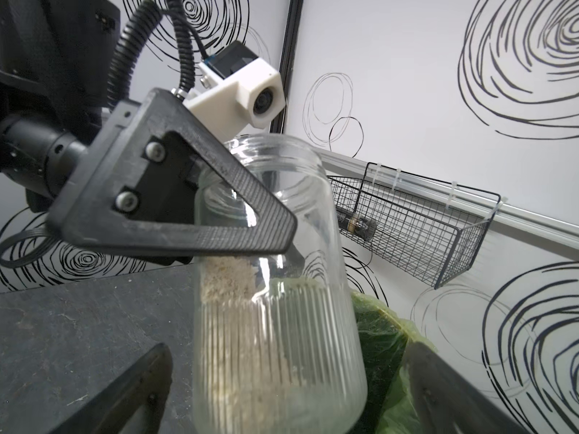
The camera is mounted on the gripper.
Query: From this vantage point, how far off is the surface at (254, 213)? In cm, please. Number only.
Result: 10.6
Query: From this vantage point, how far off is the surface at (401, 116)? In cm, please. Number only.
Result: 55.0
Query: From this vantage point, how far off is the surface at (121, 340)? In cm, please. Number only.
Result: 51.9
